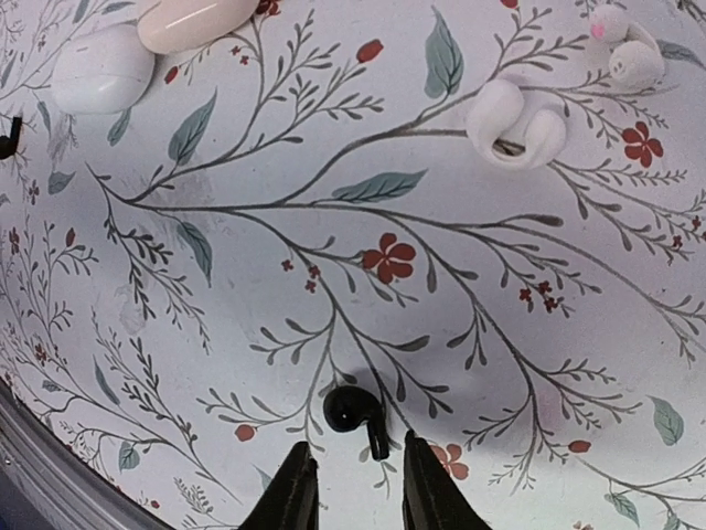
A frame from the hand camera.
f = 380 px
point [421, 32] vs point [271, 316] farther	point [271, 316]
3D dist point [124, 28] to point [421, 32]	11.7 cm
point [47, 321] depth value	17.3 cm
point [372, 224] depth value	11.3 cm
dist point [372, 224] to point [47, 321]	20.4 cm
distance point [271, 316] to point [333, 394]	3.4 cm
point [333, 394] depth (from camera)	12.0 cm
